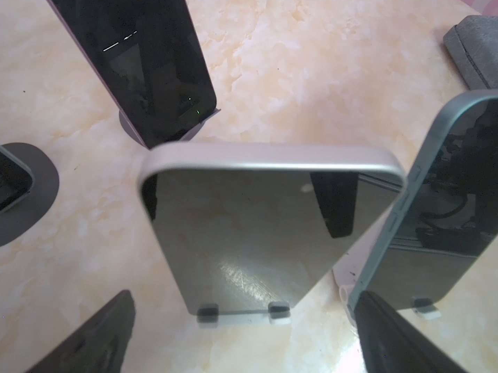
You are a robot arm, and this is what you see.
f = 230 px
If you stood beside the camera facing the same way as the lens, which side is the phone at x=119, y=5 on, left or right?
left
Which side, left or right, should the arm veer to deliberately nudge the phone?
left
